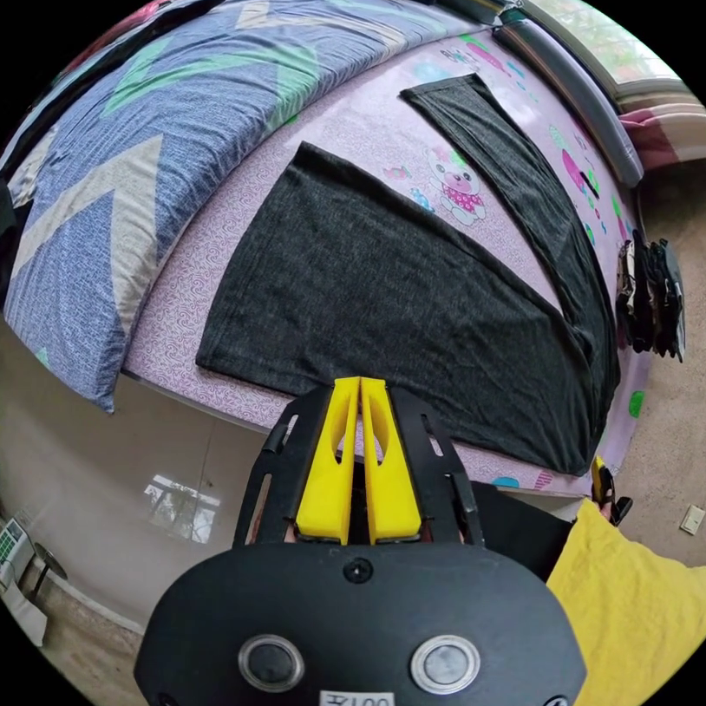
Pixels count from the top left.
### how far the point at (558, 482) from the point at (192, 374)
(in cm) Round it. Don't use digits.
Eighty-three centimetres

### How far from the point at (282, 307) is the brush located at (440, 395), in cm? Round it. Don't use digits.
Not in view

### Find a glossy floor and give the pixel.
(175, 509)

